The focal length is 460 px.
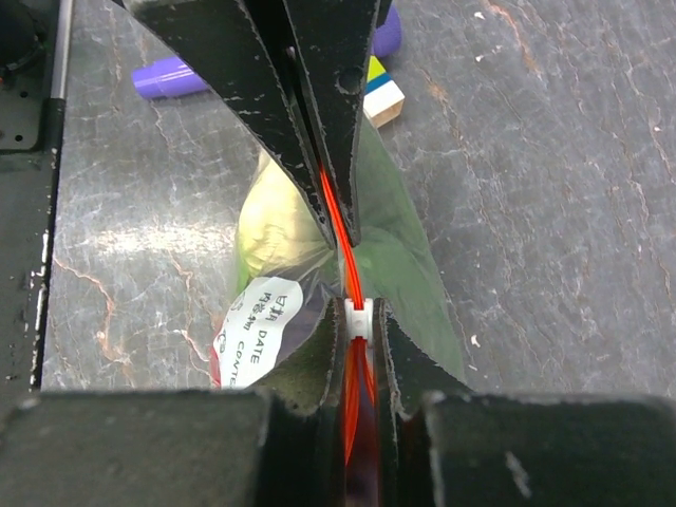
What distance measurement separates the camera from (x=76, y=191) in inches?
15.74

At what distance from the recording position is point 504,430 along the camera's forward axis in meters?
0.032

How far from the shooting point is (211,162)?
407 mm

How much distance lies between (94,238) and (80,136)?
9.2cm

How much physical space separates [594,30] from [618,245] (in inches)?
8.68

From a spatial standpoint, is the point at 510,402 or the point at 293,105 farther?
the point at 293,105

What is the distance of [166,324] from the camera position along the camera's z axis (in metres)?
0.380

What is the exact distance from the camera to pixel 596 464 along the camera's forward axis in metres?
0.030

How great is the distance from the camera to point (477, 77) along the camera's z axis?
426 mm

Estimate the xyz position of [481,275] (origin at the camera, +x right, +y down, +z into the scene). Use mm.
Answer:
(125, 19, 391)

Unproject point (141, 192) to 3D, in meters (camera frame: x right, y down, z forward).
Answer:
(-0.167, -0.052, 0.400)

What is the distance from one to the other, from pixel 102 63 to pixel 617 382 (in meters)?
0.534

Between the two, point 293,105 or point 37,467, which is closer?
point 37,467

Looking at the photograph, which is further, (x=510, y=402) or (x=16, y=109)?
(x=16, y=109)

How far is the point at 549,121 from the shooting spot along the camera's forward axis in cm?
41.9

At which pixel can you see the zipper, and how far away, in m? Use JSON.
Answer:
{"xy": [346, 251], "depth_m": 0.154}

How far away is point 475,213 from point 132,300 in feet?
0.986

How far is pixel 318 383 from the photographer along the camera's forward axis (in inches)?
3.16
